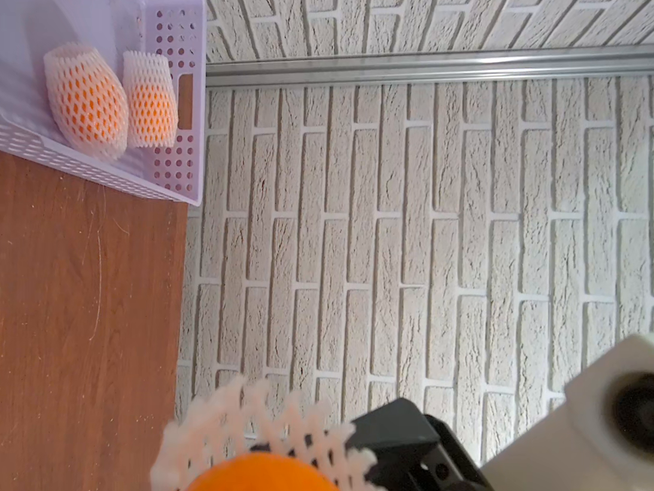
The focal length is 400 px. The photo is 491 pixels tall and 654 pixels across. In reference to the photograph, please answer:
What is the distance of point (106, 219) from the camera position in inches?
17.28

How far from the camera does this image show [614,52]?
715 millimetres

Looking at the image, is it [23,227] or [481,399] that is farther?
[481,399]

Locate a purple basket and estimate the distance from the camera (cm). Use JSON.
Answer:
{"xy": [182, 166], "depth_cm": 51.2}

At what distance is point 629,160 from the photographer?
710mm

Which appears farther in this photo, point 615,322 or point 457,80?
point 457,80

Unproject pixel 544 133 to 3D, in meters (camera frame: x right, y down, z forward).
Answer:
(0.342, -0.163, 0.722)

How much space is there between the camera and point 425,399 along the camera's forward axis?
66.8 cm

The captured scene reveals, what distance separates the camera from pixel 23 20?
0.322 meters

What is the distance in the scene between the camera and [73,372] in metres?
0.374

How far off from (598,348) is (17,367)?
0.769m

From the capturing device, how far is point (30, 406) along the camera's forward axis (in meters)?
0.317

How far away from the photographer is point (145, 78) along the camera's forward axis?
17.88 inches

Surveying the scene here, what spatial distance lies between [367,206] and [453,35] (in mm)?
273

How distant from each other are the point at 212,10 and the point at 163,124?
251 millimetres

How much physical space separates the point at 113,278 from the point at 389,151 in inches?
19.24

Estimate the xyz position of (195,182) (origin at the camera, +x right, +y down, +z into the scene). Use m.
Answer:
(-0.171, -0.074, 0.511)
